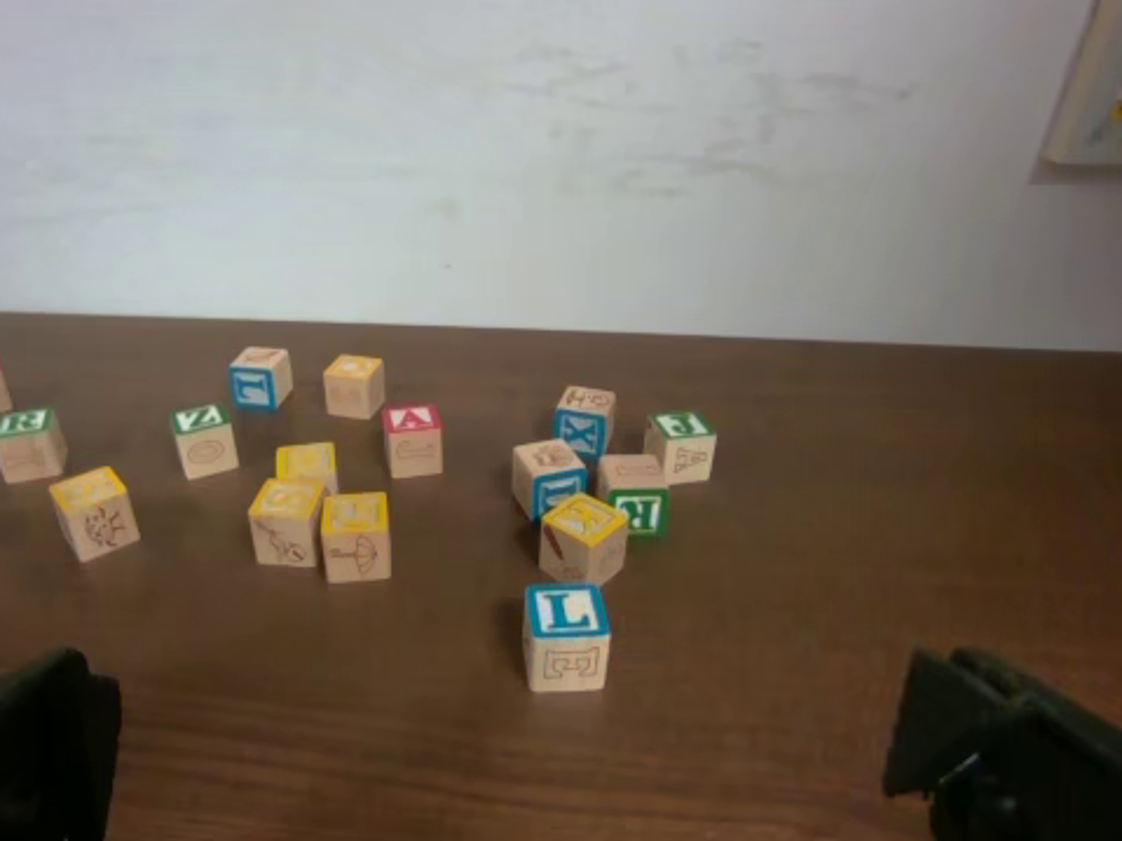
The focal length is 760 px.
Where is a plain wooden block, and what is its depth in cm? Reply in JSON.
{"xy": [31, 446], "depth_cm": 43.3}
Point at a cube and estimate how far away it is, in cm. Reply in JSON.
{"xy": [352, 525], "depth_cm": 35.5}
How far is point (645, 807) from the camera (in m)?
0.263
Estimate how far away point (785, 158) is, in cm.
54.3
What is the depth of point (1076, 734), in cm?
6.4
